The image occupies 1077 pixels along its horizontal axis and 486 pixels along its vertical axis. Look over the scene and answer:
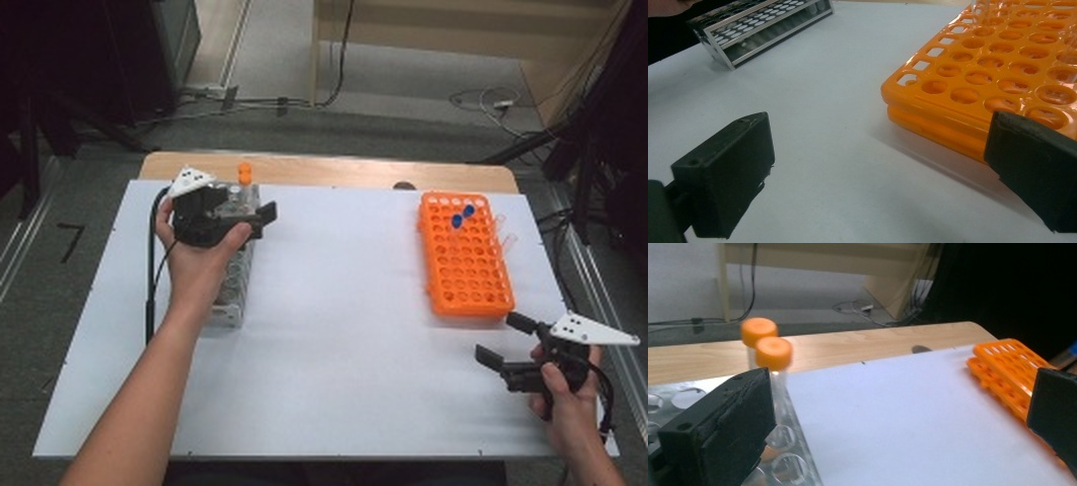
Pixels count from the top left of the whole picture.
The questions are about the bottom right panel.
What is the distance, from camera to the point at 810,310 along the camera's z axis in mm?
1819

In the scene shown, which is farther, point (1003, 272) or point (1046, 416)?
point (1003, 272)

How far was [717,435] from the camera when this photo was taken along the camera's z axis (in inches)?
2.43

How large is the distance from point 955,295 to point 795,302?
3.555 ft

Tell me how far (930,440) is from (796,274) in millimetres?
2188

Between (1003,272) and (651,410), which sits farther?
(1003,272)

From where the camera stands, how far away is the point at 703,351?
0.342 metres

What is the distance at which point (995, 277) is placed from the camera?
48.99 inches

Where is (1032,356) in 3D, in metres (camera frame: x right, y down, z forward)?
(0.283, -0.013, 0.417)

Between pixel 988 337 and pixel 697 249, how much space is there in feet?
7.875

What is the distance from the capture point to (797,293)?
1.964 m

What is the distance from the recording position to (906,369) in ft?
1.258

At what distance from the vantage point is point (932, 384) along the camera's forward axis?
37.5cm

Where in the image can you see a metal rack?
[798,479]

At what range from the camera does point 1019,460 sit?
30.2cm

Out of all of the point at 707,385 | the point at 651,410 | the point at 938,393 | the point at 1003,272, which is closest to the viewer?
the point at 651,410

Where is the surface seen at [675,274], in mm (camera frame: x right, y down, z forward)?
(-1226, -592, 1761)

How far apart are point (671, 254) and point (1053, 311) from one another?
2437 millimetres
